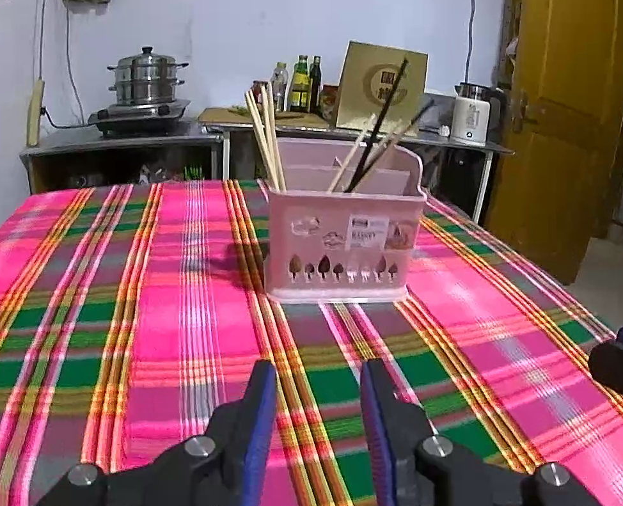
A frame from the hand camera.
[request] What is the distance between the camera and point (x=325, y=10)?
A) 147.9 cm
B) 76.5 cm
[reply] A
[request] Range to point (x=63, y=69)?
A) 87.8 cm
B) 123.6 cm
[reply] B
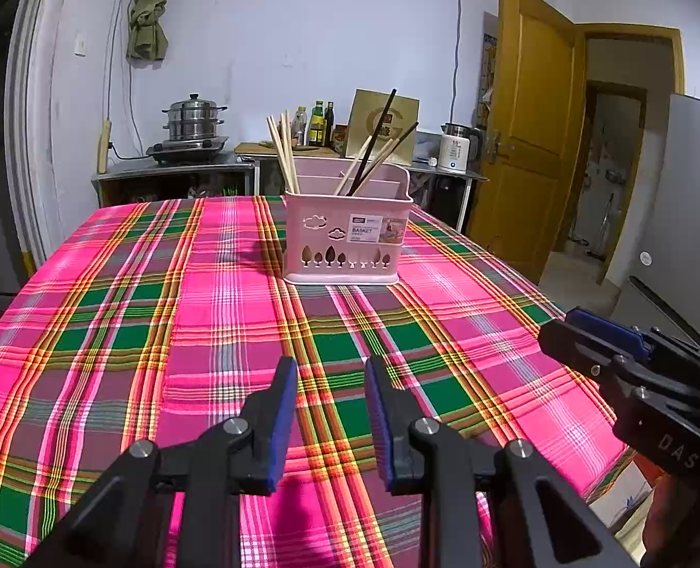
[request] What is the distance between the camera and point (x=462, y=91)?
A) 88.0 cm
B) 160.1 cm
[reply] B
[request] Range to point (x=303, y=363)?
A) 6.0 cm
B) 26.3 cm
C) 12.5 cm
[reply] B
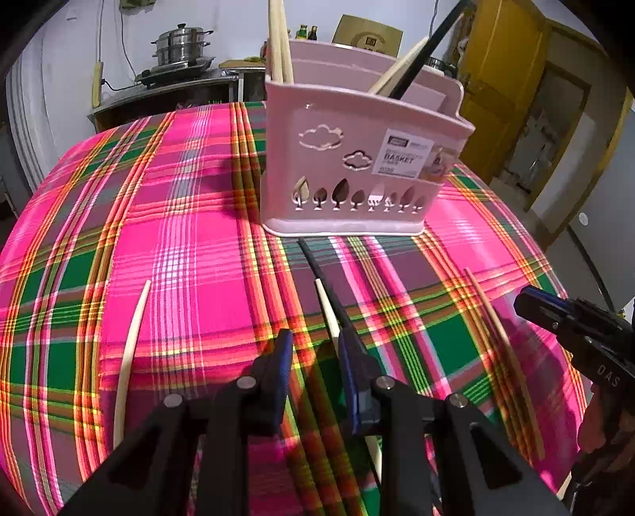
[request] What is the distance between the camera and point (x=170, y=220)?
A) 8.4 cm
B) 17.3 cm
C) 74.2 cm
D) 35.8 cm
[reply] B
[request] Range to point (x=145, y=304)?
A) 12.9 cm
B) 18.6 cm
[reply] A
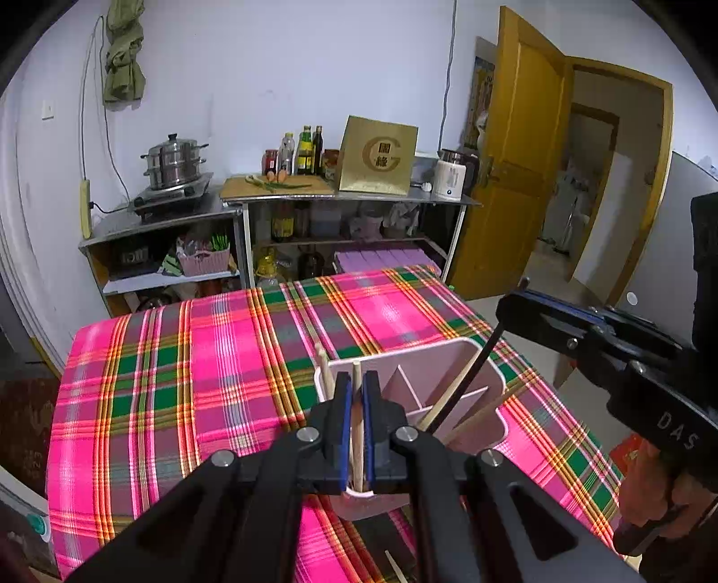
[request] What is the distance between the camera and point (x=427, y=262)?
A) 71.3 cm
B) 148.1 cm
[reply] B
[request] Range to point (x=558, y=363)?
A) 645.9 cm
B) 139.0 cm
C) 299.6 cm
[reply] B
